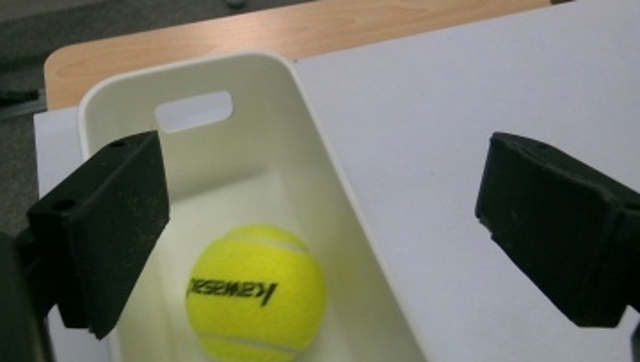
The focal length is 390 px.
Between the bin at column 189, row 73 and the yellow tennis ball at column 255, row 297, how far is it (centimeters)? Digits only. -> 11.4
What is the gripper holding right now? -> Nothing, it's open
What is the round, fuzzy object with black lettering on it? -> A tennis ball
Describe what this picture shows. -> An open black gripper is above a table with a white covering, where a cream-coloured plastic container holds a yellow tennis ball.
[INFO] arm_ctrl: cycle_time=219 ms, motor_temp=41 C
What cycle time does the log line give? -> The log line gives a cycle time of 219 ms.
